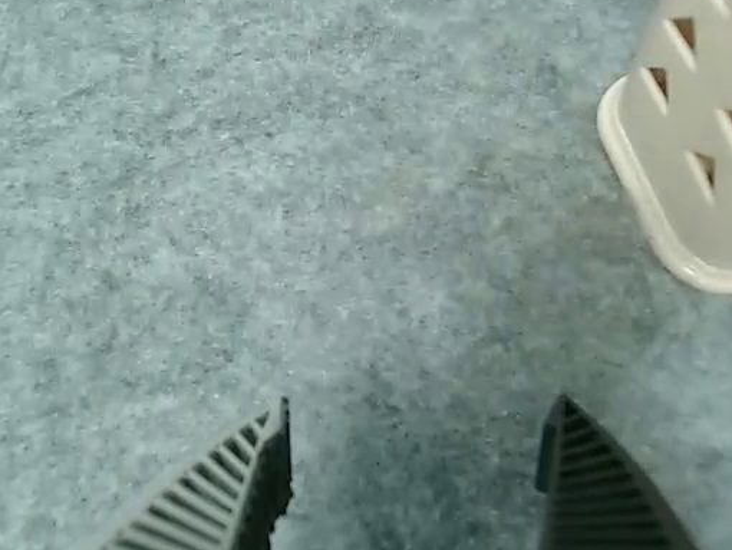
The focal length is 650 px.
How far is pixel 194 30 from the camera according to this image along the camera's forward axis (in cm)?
20.1

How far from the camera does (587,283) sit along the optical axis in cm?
17.7

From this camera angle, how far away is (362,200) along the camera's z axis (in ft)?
0.605

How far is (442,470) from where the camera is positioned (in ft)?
0.538

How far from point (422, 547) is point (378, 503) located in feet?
0.049

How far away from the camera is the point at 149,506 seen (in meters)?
0.093

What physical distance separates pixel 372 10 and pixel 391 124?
3.9cm

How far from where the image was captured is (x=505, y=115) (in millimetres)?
192

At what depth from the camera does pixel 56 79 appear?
19.7 centimetres

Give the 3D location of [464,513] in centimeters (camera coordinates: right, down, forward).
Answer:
(2.4, 5.9, 16.1)

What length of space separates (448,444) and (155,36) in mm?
148

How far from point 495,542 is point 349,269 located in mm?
78

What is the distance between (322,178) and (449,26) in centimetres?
6.2

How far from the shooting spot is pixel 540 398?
0.169 meters

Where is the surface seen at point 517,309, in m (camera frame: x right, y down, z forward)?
(0.040, 0.009, 0.175)

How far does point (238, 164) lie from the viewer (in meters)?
0.188

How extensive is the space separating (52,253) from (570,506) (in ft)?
0.494

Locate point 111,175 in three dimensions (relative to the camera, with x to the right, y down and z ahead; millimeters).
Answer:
(-74, -29, 187)
